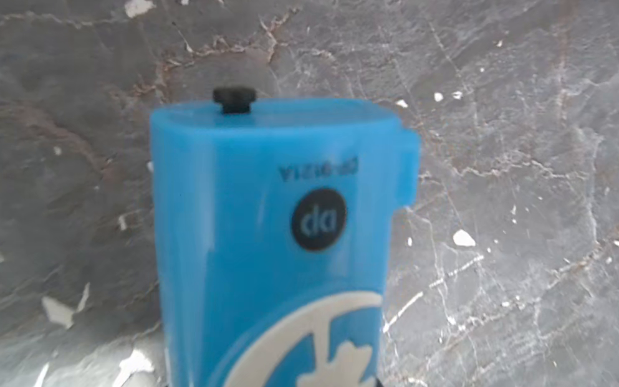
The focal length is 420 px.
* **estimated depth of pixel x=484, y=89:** 0.14 m.
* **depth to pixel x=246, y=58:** 0.11 m.
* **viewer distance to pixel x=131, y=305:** 0.11 m.
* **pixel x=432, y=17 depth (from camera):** 0.13 m.
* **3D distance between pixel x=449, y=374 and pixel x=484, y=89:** 0.09 m.
